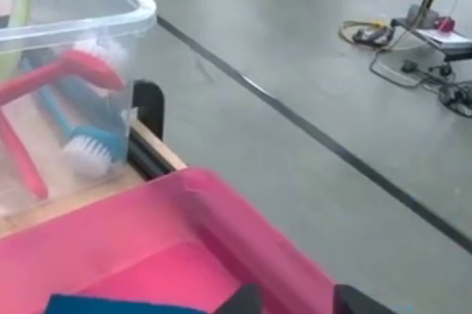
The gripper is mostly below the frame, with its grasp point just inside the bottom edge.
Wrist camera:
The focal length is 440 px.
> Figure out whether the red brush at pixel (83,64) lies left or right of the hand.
left
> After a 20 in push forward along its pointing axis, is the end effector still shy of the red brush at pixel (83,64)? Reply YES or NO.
NO.
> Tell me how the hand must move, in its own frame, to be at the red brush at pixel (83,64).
5.0 in to the left, 2.0 in up, 8.6 in forward.
